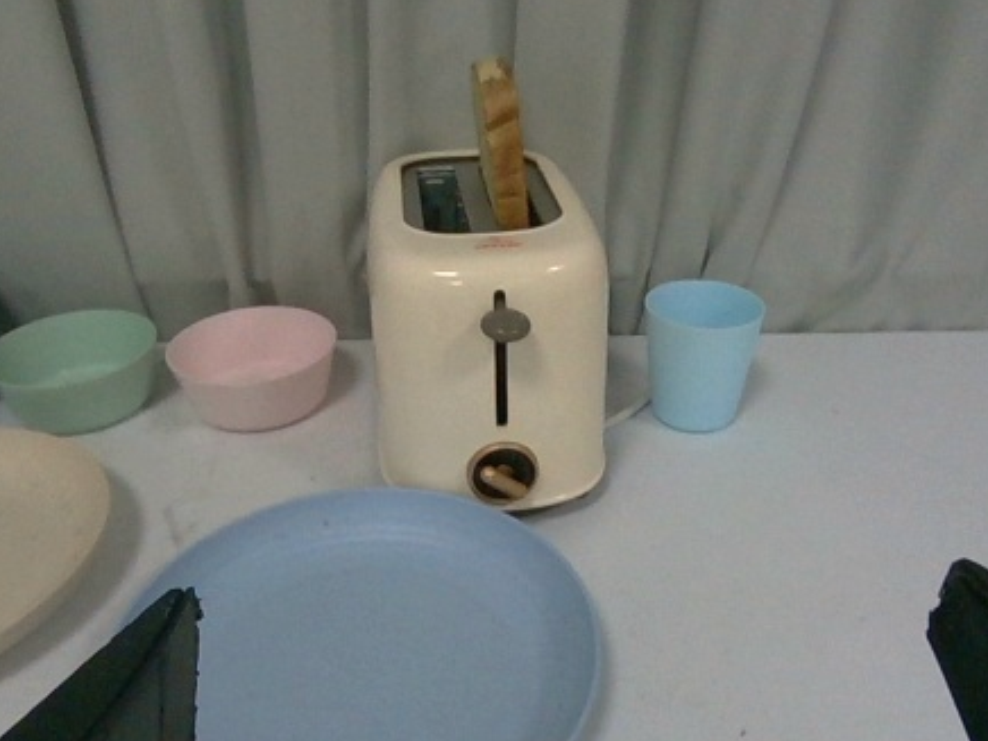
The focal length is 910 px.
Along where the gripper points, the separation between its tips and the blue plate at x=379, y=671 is 0.22 m.
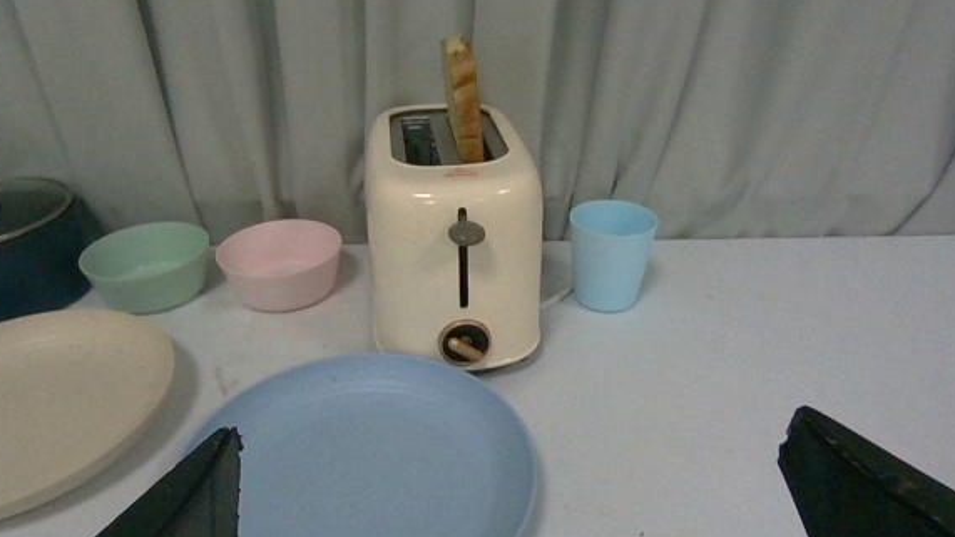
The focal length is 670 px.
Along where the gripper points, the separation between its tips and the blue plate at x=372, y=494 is 0.22 m.
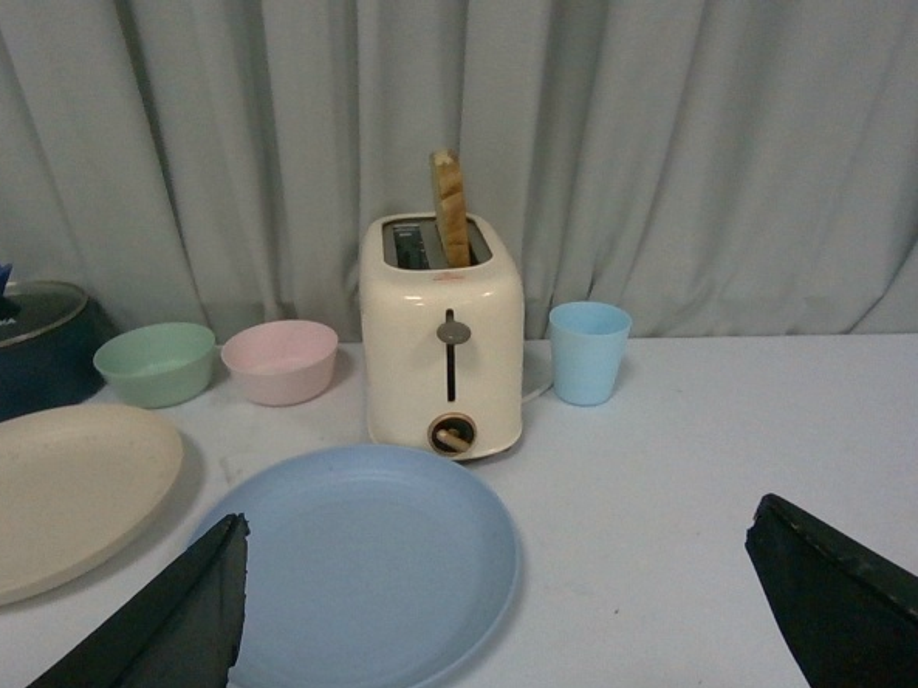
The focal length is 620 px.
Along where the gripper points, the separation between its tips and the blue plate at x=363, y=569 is 0.23 m.
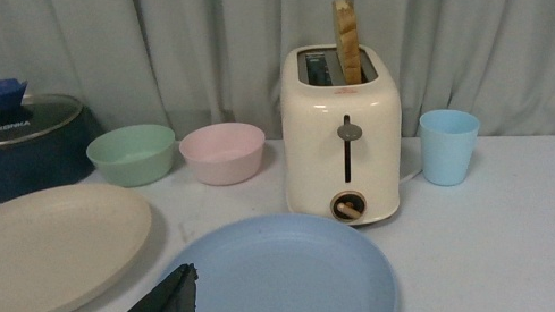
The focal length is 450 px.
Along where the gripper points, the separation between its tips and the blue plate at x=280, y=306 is 0.22 m.
